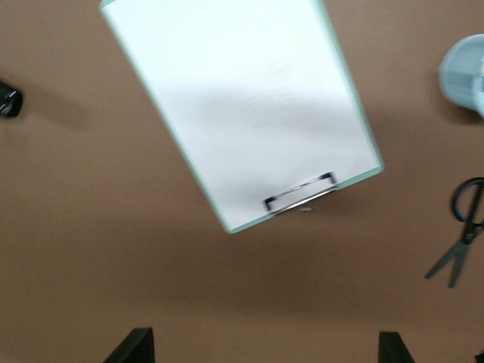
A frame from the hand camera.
> What's the lateral misalignment of the scissors at [473, 226] relative to the jaws?
0.254 meters to the right
> Along the approach axis only, how far from the fingertips to the scissors at [473, 226]?
roughly 0.346 meters
